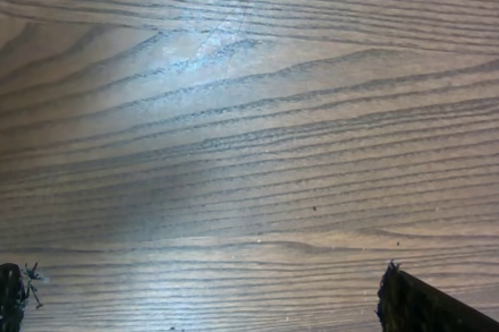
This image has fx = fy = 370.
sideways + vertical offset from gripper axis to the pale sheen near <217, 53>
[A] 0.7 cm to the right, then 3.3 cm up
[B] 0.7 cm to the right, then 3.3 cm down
A
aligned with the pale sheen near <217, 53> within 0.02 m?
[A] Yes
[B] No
B
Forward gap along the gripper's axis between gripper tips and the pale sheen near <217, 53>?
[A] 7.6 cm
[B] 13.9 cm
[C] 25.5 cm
B
